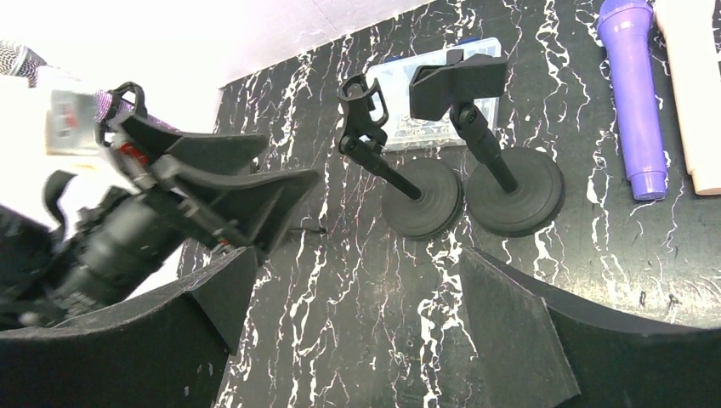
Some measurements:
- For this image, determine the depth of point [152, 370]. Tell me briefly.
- Seen from the camera, point [152, 370] lies at a depth of 3.0 in.
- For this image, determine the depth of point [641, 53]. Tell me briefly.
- Seen from the camera, point [641, 53] lies at a depth of 14.8 in.
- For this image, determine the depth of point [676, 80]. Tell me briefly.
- Seen from the camera, point [676, 80] lies at a depth of 14.2 in.
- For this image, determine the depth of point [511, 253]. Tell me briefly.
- Seen from the camera, point [511, 253] lies at a depth of 16.4 in.
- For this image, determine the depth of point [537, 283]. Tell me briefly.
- Seen from the camera, point [537, 283] lies at a depth of 4.0 in.
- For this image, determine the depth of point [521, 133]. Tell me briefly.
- Seen from the camera, point [521, 133] lies at a depth of 17.9 in.
